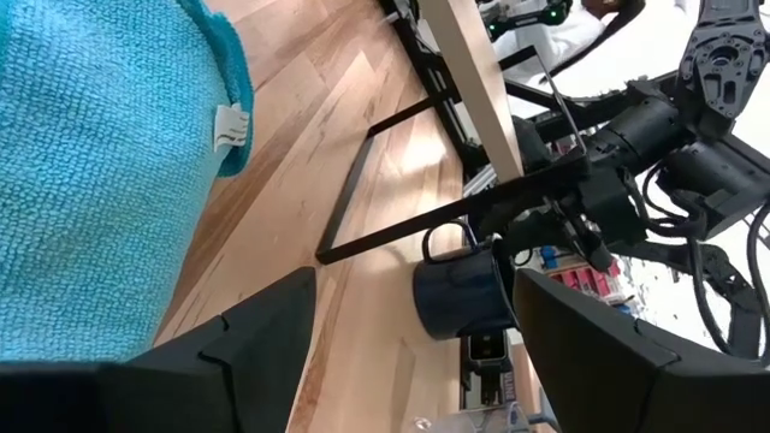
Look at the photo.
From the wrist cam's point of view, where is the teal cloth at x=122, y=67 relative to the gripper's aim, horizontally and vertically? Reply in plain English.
Slide 10.6 cm left and 5.9 cm up.
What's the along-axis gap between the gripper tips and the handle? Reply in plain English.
32.2 cm along the approach axis.
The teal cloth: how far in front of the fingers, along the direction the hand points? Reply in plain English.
Something like 5.3 cm.
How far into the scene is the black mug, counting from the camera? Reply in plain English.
I'd estimate 38.8 cm.
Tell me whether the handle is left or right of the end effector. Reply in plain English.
Should be right.
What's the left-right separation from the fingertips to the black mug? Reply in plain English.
Roughly 6.5 cm right for the black mug.
